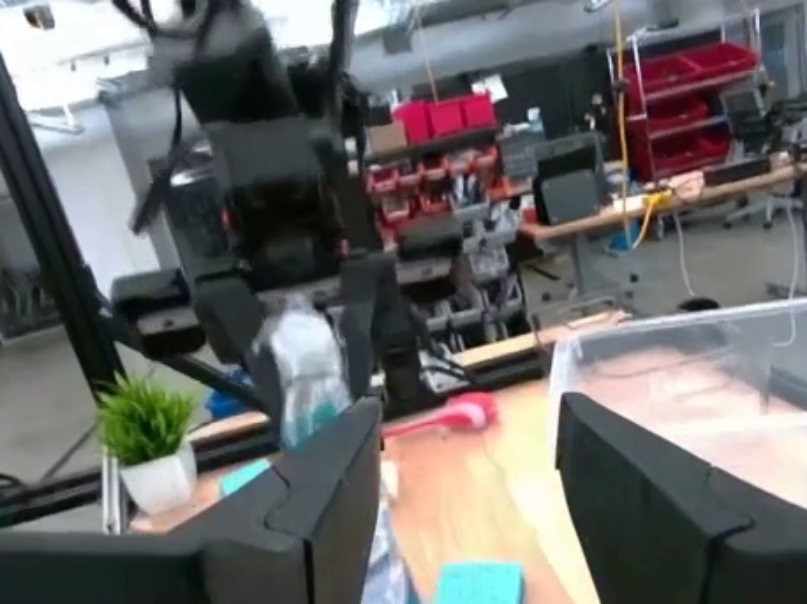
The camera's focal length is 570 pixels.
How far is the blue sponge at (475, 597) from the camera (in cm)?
41.5
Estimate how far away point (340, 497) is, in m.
0.071
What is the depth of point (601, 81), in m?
4.667
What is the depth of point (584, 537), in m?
0.092
